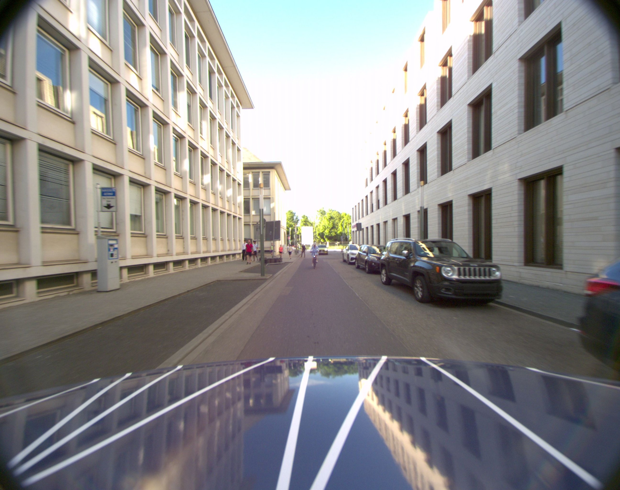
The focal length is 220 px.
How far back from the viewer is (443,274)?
492 cm

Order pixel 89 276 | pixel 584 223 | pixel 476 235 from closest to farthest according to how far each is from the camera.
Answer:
pixel 584 223
pixel 89 276
pixel 476 235

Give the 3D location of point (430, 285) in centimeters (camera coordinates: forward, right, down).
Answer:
(499, 273, 87)

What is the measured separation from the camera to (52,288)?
5.84 metres

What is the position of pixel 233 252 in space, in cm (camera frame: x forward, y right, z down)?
(1820, -647, 43)

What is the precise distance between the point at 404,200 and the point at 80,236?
17770 mm

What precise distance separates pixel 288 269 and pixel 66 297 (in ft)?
34.9

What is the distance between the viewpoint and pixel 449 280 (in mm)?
5010

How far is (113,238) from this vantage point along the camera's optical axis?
24.7 ft

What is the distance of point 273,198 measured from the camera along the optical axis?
2752cm

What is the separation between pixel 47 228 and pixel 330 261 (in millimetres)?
16823

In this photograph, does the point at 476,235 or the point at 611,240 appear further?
the point at 476,235

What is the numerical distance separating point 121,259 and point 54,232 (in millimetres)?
1985

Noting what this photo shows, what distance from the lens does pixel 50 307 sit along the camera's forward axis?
545 centimetres

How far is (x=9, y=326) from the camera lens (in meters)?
4.17

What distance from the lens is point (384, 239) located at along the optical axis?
71.7 ft

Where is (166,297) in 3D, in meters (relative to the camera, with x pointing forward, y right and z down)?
(6.67, -4.42, 1.52)

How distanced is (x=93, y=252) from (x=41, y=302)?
1.87m

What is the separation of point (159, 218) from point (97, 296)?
4.89 m

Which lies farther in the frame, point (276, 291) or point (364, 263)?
point (364, 263)

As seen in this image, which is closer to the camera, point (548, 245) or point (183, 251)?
point (548, 245)

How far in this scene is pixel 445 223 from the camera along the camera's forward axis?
12156mm

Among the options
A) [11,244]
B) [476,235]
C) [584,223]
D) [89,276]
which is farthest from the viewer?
[476,235]
